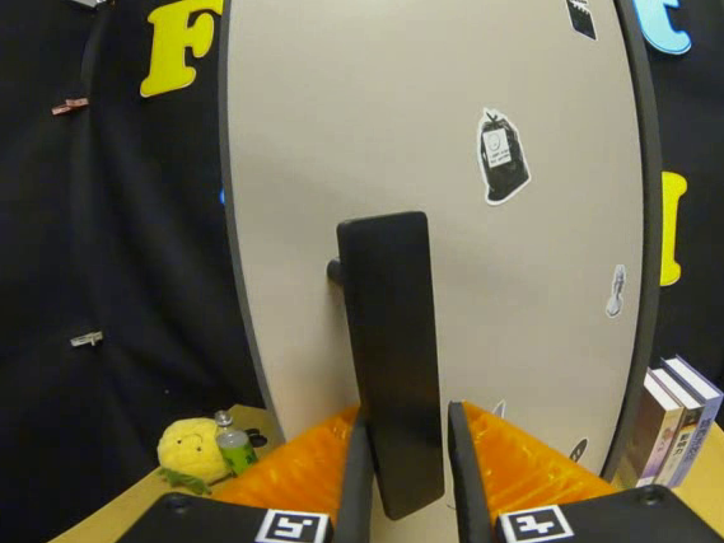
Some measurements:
**How much distance separates the camera from the yellow plush toy located at (194, 453), in mm? Number only.**
630

**Please report the distance between the lens and the spot at pixel (181, 261). Use mm. Number only.**
849

**Depth estimate for the spot at pixel (144, 15), please. Use mm. Number only.**
771

